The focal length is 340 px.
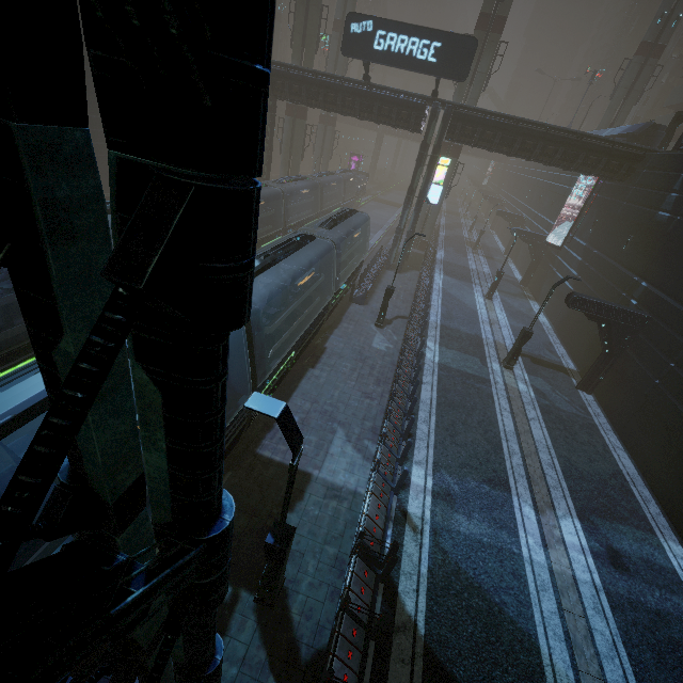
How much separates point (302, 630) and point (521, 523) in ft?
24.5

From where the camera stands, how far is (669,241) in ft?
55.5

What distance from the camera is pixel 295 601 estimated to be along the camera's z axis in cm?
789

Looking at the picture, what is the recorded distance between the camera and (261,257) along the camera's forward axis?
11.0 m

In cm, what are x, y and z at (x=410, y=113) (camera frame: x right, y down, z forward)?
(469, -1553, 2328)

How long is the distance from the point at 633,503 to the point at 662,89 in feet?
233

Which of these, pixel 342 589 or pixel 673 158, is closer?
pixel 342 589

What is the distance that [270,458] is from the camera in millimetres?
10992

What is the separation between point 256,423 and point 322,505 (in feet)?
14.4

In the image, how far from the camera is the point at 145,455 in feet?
6.98

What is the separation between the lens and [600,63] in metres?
79.9

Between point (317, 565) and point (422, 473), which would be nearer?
point (317, 565)

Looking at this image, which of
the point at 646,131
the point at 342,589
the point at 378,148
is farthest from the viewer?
the point at 378,148

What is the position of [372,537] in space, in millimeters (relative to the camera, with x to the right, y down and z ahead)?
(770, 4789, 8352)

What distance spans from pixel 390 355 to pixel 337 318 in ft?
13.5

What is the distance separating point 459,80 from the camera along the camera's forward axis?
1991cm

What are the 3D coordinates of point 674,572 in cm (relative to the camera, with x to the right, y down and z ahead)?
(1036, 718, 1061)

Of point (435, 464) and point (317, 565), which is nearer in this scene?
point (317, 565)

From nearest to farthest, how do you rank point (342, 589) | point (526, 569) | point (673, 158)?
point (342, 589) < point (526, 569) < point (673, 158)

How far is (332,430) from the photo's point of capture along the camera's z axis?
41.2 feet

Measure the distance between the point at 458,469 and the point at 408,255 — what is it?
23763 mm

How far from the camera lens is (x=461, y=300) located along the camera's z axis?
2681 cm

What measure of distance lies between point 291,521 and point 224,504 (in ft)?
25.4
